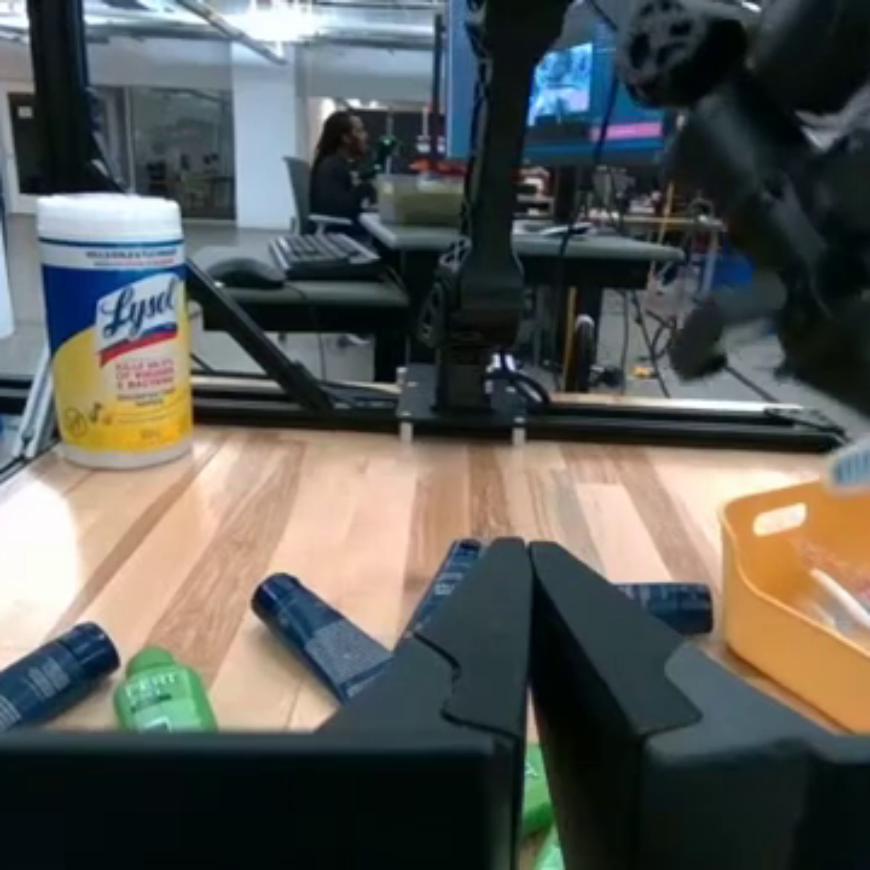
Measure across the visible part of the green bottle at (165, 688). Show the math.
Physical span ≈ 3.7 cm
Edges: (119, 688), (201, 688)
Span in the image = 201 − 119 = 82 px
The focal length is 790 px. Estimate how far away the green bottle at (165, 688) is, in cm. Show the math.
Distance from the camera = focal length × physical span / span in the image = 790 × 3.7 / 82 = 35.6 cm
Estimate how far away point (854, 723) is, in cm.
36.8
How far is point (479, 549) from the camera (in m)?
0.49
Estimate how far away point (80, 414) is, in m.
0.62
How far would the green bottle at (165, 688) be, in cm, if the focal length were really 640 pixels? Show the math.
Distance from the camera = focal length × physical span / span in the image = 640 × 3.7 / 82 = 28.9 cm
